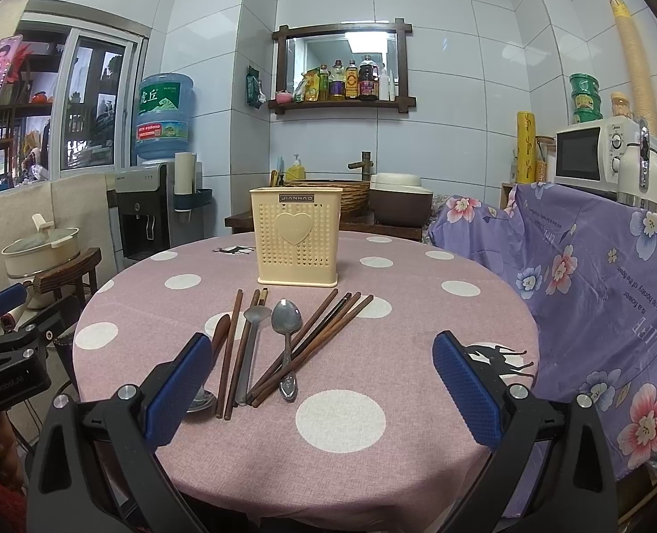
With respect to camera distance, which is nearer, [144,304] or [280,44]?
[144,304]

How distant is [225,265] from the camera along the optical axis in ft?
1.745

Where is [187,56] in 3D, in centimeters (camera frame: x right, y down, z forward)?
(-70.0, -104.0, 92.8)

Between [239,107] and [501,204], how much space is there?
4.584 ft

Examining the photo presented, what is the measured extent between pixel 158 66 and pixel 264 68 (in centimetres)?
60.4

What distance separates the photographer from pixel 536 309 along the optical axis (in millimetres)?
703

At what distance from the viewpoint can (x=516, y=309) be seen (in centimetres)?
35.3

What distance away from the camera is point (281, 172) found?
1.420 meters

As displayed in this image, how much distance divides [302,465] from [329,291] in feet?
0.973

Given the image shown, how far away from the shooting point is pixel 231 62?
91.3cm

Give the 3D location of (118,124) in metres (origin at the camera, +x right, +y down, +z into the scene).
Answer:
(-0.986, -0.659, 0.874)

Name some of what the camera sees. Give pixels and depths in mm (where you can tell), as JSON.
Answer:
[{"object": "drape", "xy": [589, 280]}, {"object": "utensil holder", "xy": [297, 246], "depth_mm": 425}]

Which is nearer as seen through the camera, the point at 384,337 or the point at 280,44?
the point at 384,337

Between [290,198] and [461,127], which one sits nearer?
[290,198]

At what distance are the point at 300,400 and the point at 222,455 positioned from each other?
8.4cm

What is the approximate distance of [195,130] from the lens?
1.050m

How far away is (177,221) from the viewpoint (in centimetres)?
99.8

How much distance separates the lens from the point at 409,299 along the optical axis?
403 millimetres
